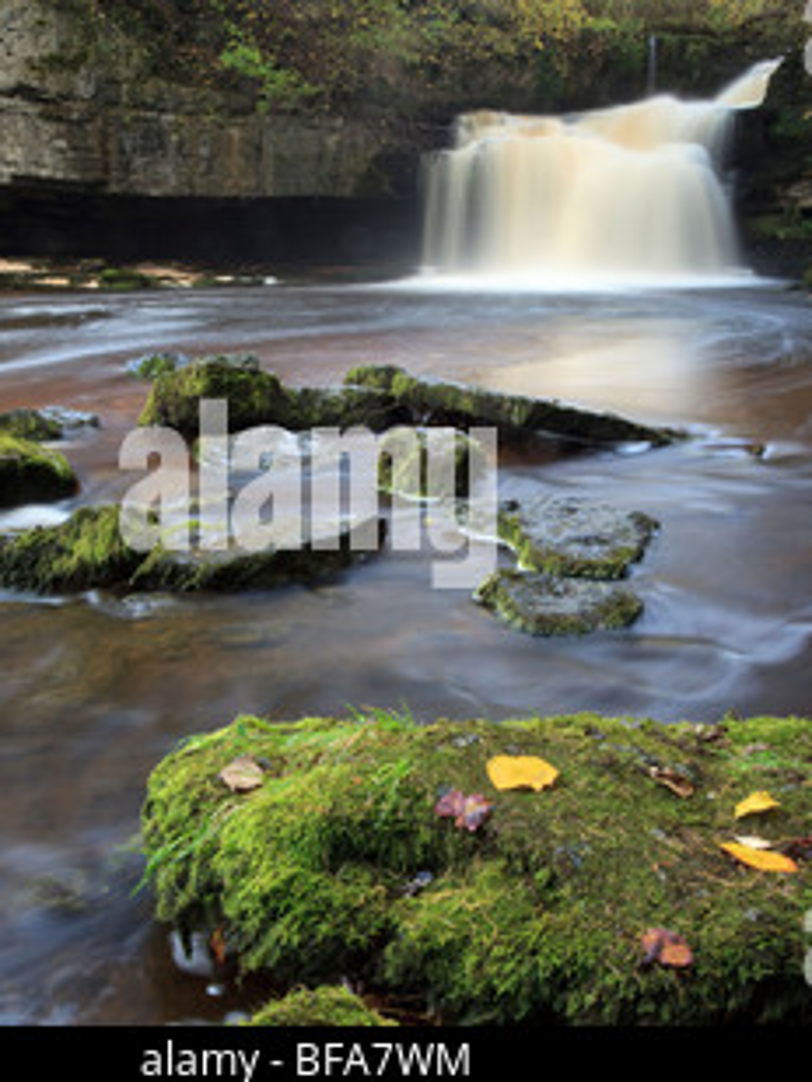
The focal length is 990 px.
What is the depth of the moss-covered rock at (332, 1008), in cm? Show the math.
Edges: (248, 1022), (398, 1023)
Physical span ≈ 25.7 cm
Span in pixels = √((398 - 248)² + (1023 - 1022)²) = 150 px
Distance from the camera = focal length × physical span / span in pixels = 990 × 25.7 / 150 = 169.6 cm
